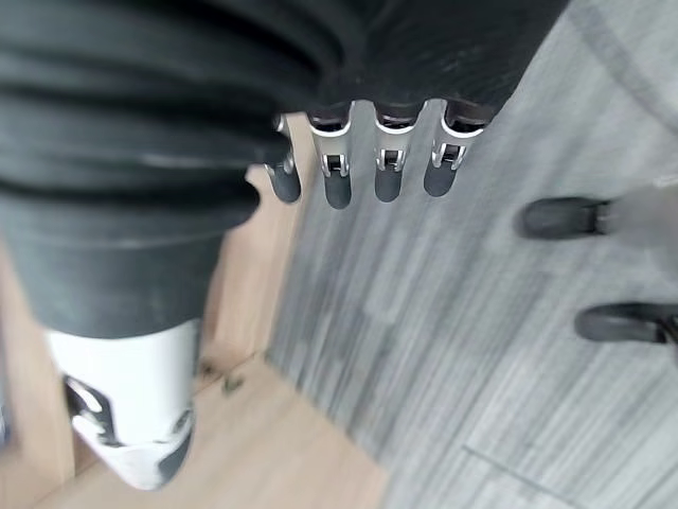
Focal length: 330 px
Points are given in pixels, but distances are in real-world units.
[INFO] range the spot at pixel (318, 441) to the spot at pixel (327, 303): 278 mm
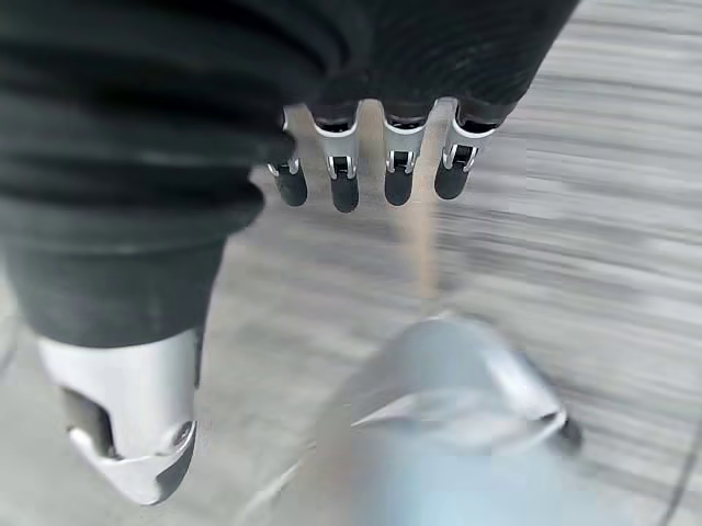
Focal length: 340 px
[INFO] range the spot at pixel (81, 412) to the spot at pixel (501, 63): 104 mm
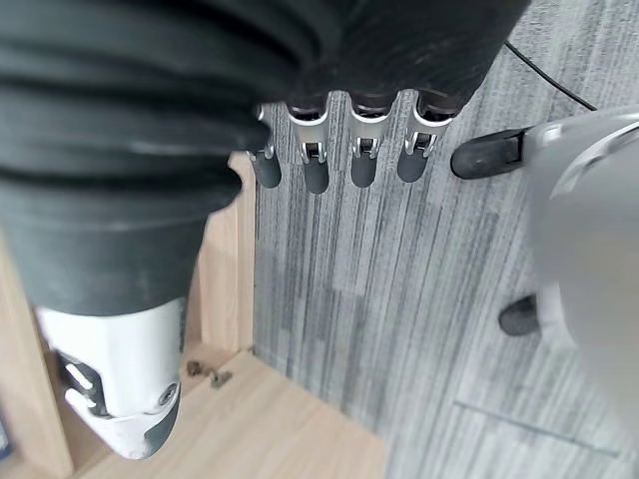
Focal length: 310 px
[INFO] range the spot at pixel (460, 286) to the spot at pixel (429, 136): 517 mm
